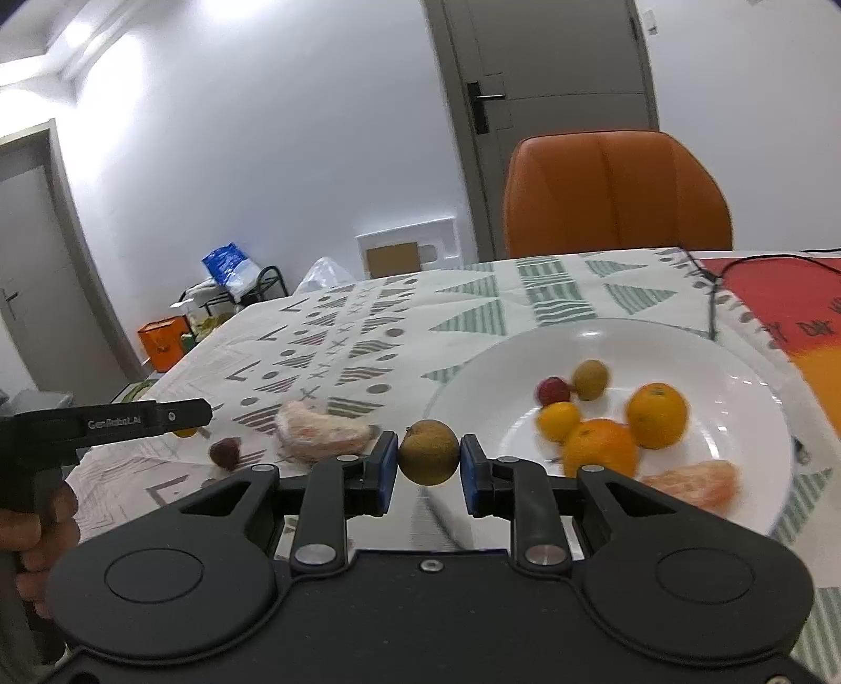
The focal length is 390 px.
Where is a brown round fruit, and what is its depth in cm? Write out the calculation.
Location: (429, 453)
Endpoints: (416, 483), (443, 423)
Size in pixels = sqrt((443 - 416)**2 + (483 - 423)**2) = 66 px
Real size ~ 2.2 cm
Depth = focal length * real size / size in pixels = 390 * 2.2 / 66 = 13.0 cm
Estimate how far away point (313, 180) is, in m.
1.640
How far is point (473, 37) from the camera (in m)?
1.222
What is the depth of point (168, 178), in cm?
168.0
